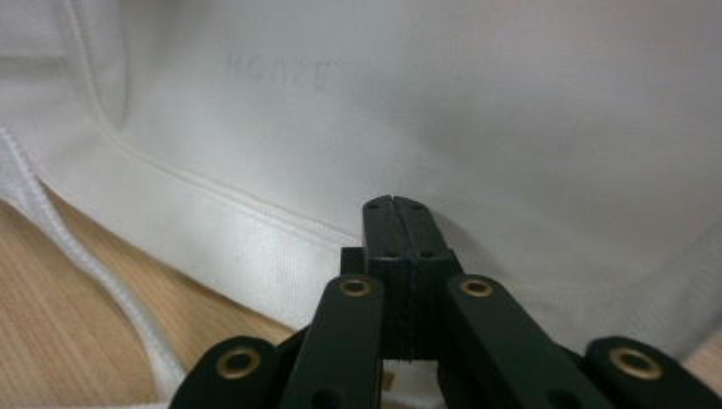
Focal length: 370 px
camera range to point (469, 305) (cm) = 6
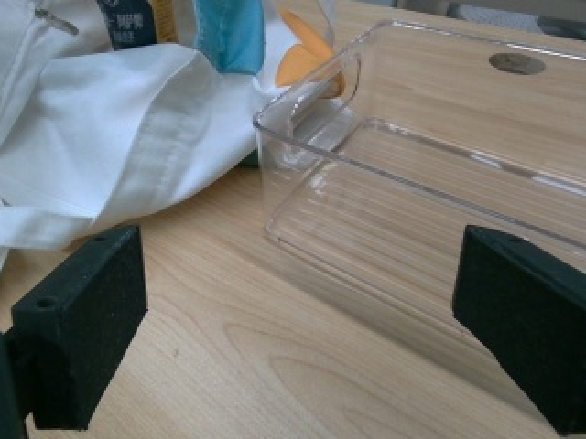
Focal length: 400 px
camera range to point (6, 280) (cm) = 22
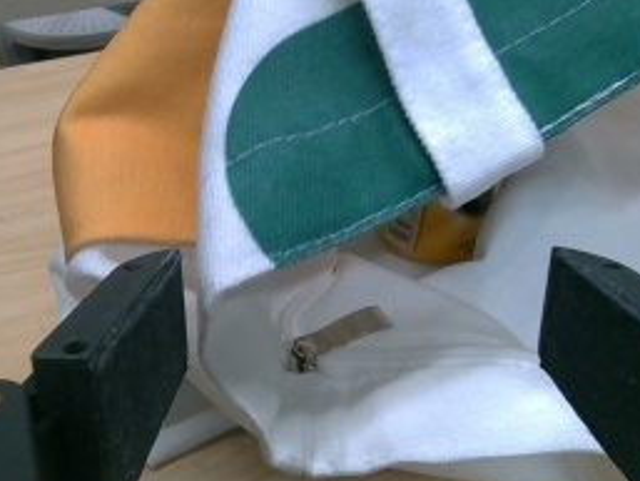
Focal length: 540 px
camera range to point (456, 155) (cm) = 11
